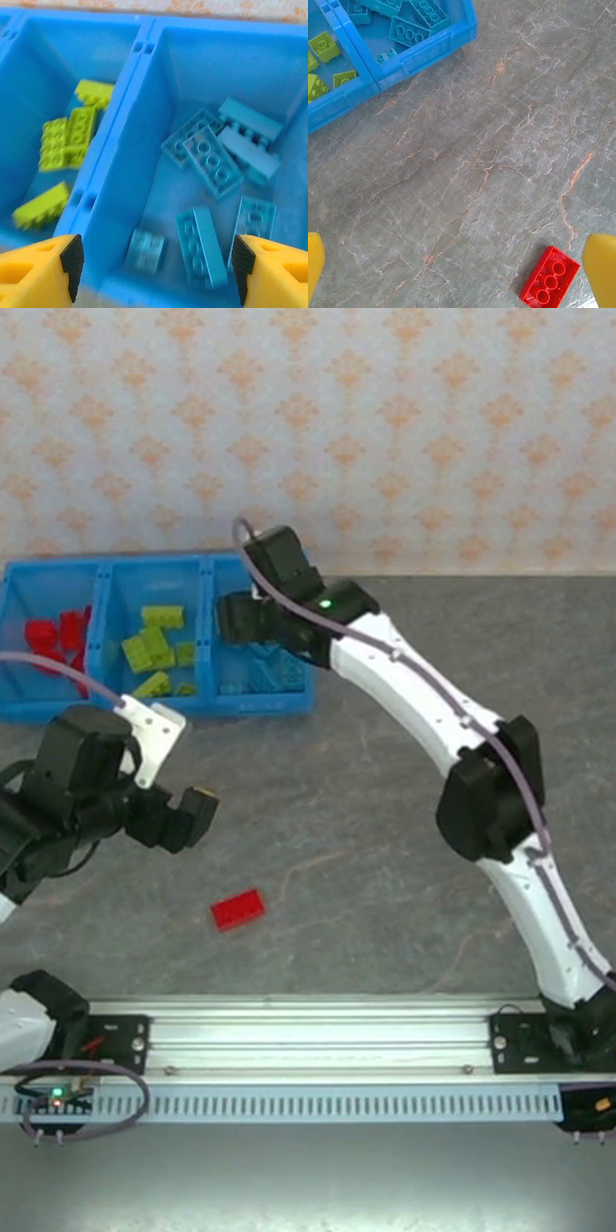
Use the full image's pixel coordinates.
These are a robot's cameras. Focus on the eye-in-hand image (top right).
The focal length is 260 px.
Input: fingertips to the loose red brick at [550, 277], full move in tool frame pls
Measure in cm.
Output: Right: 10.1cm / down: 16.3cm / forward: 11.5cm.
